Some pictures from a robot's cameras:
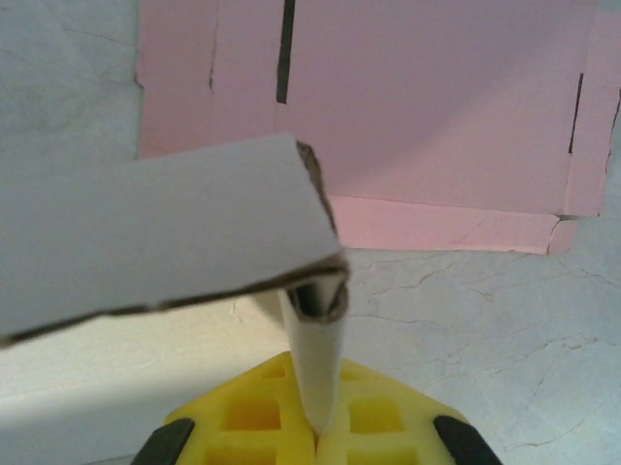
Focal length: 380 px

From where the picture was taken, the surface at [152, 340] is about 0.171 m away.
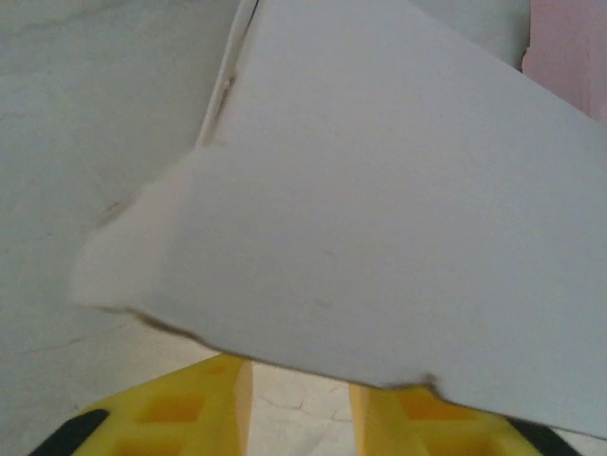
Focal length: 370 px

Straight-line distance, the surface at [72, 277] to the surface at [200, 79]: 0.089 m.
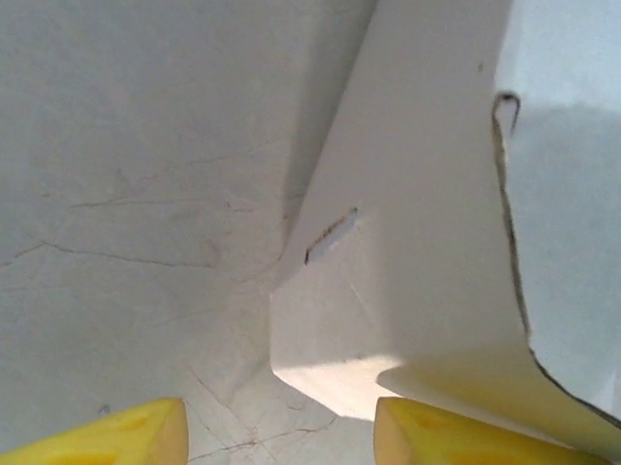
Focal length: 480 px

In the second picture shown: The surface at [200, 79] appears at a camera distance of 0.150 m.
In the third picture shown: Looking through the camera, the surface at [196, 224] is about 0.184 m away.
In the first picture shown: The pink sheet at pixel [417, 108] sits 0.223 m from the camera.
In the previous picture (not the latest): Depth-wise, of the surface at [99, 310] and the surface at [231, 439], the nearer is the surface at [231, 439].
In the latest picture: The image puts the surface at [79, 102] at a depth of 0.176 m.
